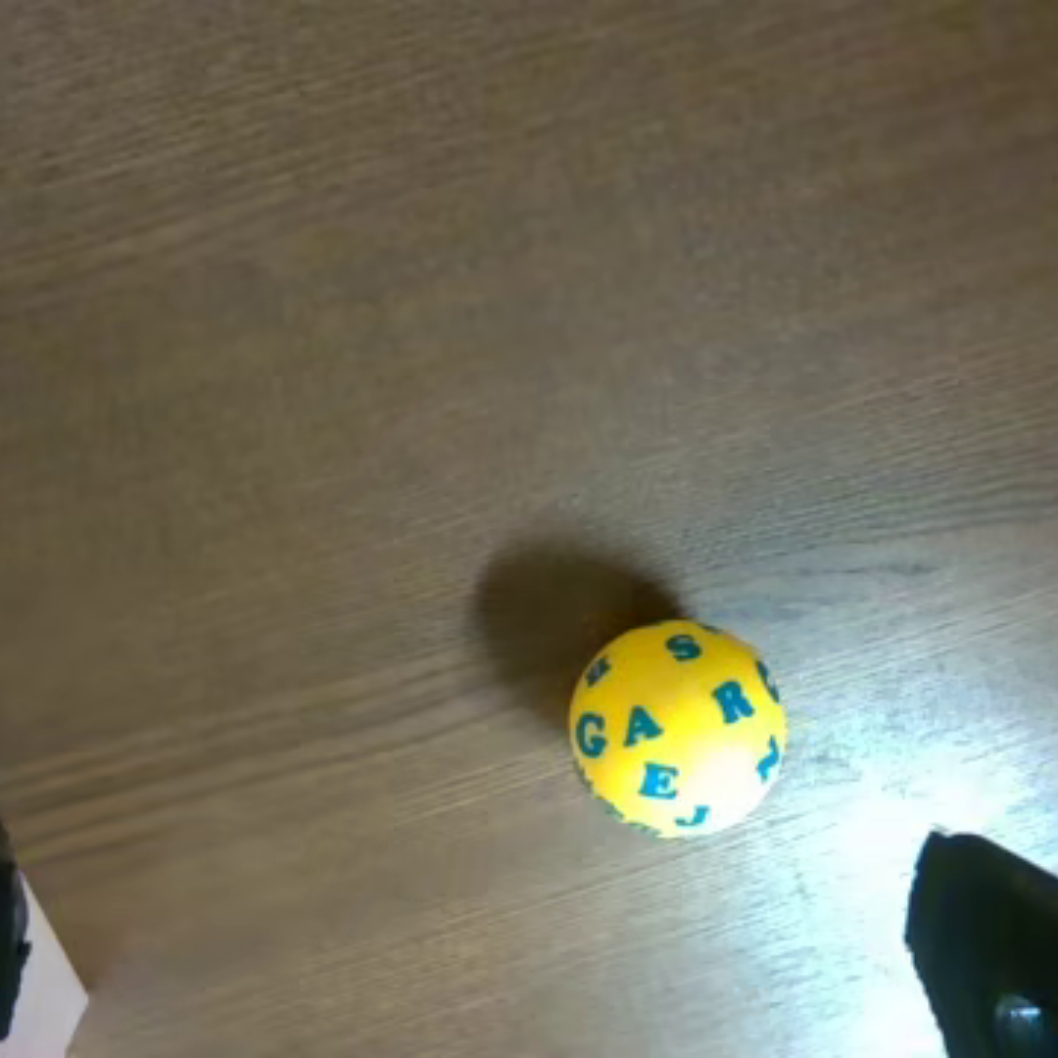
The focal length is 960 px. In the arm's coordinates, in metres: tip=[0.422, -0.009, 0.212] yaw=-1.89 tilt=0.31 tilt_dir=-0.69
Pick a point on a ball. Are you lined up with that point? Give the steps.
Ball: at (674, 718)
Going straight down, the gripper lands at: (404, 539)
Offset right in the image ≈ 0.073 m
Offset up in the image ≈ -0.042 m
Image right, in the arm's axes = (cos(yaw), sin(yaw)) = (cos(-1.89), sin(-1.89)) = (-0.314, -0.949)
Image up, in the arm's axes = (-sin(yaw), cos(yaw)) = (0.949, -0.314)
Move = offset right · image right + offset up · image up = 0.073 · (-0.314, -0.949) + (-0.042) · (0.949, -0.314) = (-0.063, -0.056) m
Target = tip + move = (0.422, -0.009) + (-0.063, -0.056) = (0.359, -0.065) m
Distance to move = √((-0.063)² + (-0.056)²) = 0.084 m
Lined up (within 0.02 m)? 0.084 ≥ 0.02, so no
